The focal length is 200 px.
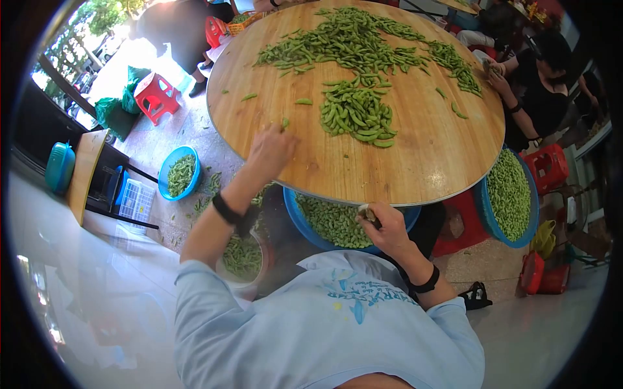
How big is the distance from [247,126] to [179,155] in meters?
1.275

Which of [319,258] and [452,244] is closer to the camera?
[319,258]

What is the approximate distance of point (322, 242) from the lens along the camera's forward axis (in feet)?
1.793

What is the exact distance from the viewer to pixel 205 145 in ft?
4.562

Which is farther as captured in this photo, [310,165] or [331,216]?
[331,216]

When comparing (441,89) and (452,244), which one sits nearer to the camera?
(441,89)

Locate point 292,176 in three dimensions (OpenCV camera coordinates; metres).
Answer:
(-0.047, -0.024, 0.432)

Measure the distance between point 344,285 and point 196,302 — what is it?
251 mm

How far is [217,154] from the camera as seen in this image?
4.443ft

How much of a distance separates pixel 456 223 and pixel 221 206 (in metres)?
1.325

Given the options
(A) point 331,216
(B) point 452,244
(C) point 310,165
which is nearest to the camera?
(C) point 310,165

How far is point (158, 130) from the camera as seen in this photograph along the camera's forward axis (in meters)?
1.510

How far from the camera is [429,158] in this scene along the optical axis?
0.417m

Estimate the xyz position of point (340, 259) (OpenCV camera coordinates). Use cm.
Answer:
(5.7, 16.1, 42.7)

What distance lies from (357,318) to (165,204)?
1669 millimetres

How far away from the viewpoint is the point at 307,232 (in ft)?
1.803

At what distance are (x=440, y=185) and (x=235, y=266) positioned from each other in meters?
0.965

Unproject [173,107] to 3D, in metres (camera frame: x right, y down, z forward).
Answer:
(-1.441, -0.814, 1.531)

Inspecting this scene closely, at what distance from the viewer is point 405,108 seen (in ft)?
1.516

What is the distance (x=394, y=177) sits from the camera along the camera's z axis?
1.352 feet

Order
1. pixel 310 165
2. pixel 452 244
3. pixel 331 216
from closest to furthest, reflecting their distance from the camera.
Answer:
pixel 310 165, pixel 331 216, pixel 452 244

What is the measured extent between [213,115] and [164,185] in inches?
42.01

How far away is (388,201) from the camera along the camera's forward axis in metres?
0.397
